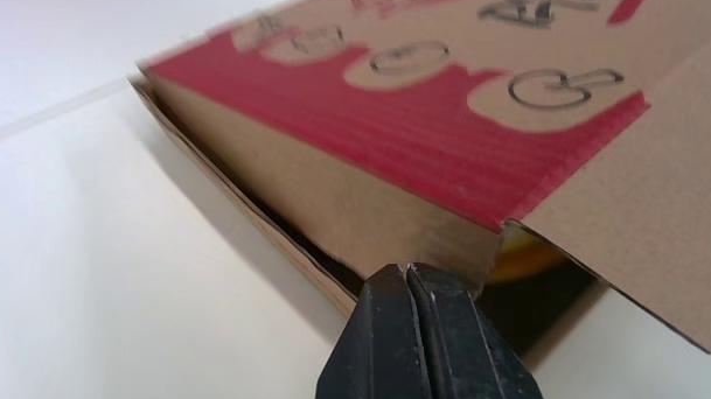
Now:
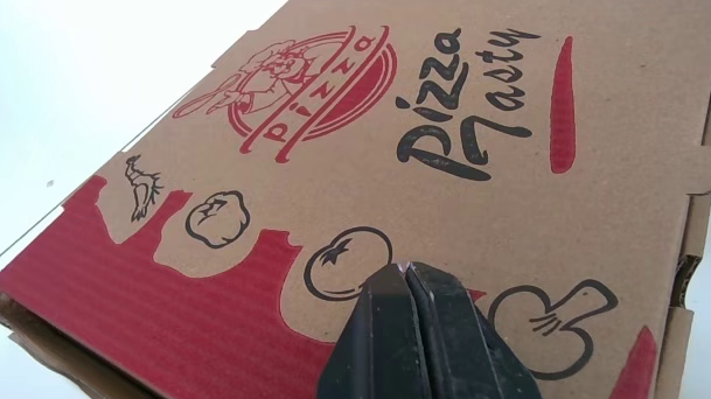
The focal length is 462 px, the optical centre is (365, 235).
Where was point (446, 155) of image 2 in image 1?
[519, 16]
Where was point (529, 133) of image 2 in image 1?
[596, 9]
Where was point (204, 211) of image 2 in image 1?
[312, 31]
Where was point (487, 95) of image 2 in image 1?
out of view
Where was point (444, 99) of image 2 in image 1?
out of view
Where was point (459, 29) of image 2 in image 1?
out of view
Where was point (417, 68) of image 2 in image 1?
out of view
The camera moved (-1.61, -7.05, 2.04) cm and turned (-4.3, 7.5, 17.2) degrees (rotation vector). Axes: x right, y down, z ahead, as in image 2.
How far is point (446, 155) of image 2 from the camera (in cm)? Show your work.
Match in image 1: (519, 16)
Lens distortion: small
With the camera's turn undone = (519, 16) rotated by (4.3, -7.5, -17.2) degrees = (383, -49)
Disparity in y = -49 - 155 = -204 px
Pixels from centre = -49 - 235 = -284 px
Depth = (focal length * move down - pixels from centre * move ahead) / disparity = (462 * (-7.05) - (-284) * 2.04) / (-204) = (-3257.1 - (-579.36)) / (-204) = -2677.74 / (-204) = 13.1 cm
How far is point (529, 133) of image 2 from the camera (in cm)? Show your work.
Match in image 1: (596, 9)
Lens distortion: small
With the camera's turn undone = (596, 9) rotated by (4.3, -7.5, -17.2) degrees = (454, -74)
Disparity in y = -74 - 133 = -207 px
Pixels from centre = -74 - 235 = -309 px
Depth = (focal length * move down - pixels from centre * move ahead) / disparity = (462 * (-7.05) - (-309) * 2.04) / (-207) = (-3257.1 - (-630.36)) / (-207) = -2626.74 / (-207) = 12.7 cm
